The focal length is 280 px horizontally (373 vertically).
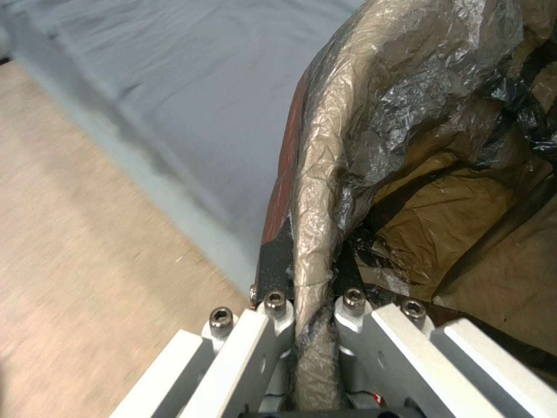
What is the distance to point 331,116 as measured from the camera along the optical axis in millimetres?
116

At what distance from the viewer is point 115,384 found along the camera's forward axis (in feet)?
1.477

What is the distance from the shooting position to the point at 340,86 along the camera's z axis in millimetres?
117

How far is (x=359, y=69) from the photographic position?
0.385ft

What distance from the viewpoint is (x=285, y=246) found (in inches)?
4.82

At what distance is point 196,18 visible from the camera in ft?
1.590

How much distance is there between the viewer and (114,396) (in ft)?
1.443

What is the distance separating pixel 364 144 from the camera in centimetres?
12.9
